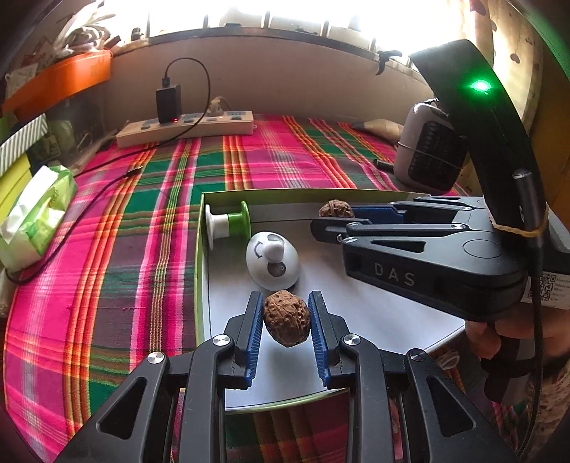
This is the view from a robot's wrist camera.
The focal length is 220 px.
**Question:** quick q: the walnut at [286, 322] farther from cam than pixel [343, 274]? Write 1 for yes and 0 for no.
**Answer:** 0

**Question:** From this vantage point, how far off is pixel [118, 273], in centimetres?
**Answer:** 13.7cm

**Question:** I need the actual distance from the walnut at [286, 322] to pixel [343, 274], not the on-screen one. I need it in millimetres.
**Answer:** 79mm

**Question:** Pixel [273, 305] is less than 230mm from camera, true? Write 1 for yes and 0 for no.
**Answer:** 1

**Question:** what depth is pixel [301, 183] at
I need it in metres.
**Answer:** 0.245m

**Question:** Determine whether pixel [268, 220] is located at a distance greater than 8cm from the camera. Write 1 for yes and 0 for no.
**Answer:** 1

